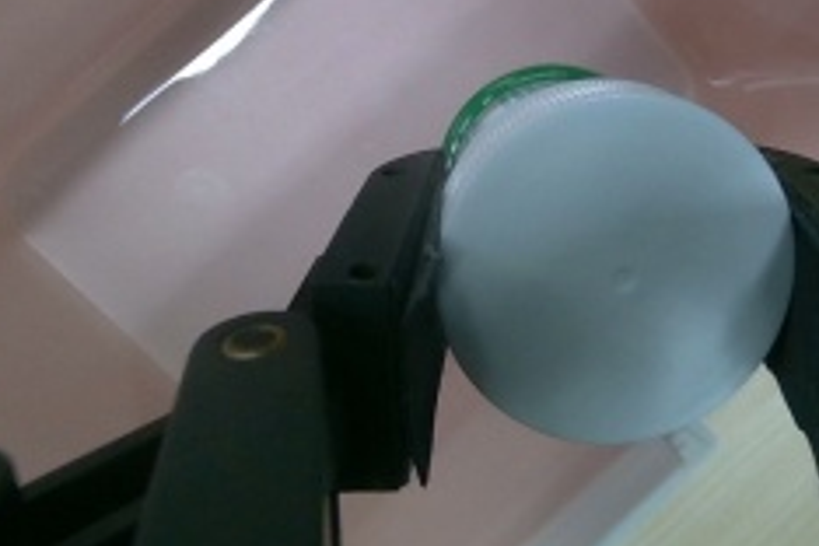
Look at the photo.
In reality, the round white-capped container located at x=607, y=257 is 43mm wide.
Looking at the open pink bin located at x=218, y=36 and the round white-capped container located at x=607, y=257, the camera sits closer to the round white-capped container.
